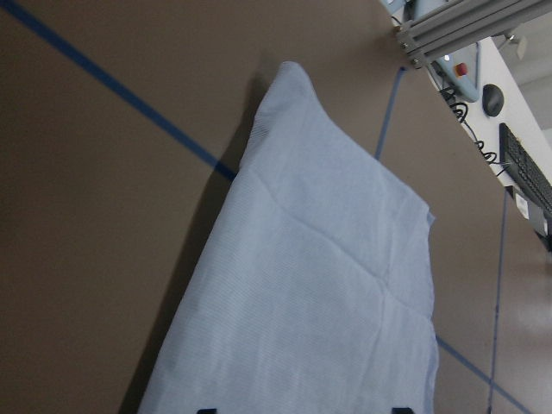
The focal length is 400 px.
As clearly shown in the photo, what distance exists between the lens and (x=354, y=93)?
50.6 centimetres

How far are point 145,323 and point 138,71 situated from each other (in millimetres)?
190

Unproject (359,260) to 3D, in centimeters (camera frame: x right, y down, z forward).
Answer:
(9.4, 5.8, 45.5)

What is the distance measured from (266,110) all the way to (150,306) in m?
0.209

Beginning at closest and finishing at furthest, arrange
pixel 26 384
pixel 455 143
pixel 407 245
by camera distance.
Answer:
pixel 26 384 < pixel 407 245 < pixel 455 143

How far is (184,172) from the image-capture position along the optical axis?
12.73 inches

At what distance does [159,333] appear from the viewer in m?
0.289

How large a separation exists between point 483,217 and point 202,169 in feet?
1.932

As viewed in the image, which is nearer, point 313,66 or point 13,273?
point 13,273

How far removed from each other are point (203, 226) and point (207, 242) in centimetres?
1.6

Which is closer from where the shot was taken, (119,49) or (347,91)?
(119,49)

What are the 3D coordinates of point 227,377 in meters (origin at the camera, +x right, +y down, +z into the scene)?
(-0.037, 0.128, 0.304)

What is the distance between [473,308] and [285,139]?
0.445m

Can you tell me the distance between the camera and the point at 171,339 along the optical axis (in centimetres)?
28.2

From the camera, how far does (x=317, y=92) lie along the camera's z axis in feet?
1.493

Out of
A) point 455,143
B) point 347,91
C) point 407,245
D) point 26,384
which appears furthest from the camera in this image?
point 455,143

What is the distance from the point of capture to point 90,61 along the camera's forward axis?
0.287 m

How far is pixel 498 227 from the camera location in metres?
0.768

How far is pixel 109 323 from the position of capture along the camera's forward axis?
0.267m

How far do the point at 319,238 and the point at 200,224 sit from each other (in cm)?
13.9

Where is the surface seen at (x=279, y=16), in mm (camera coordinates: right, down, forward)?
(3, -208, 433)

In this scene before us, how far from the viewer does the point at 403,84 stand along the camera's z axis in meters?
0.599

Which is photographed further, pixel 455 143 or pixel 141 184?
pixel 455 143
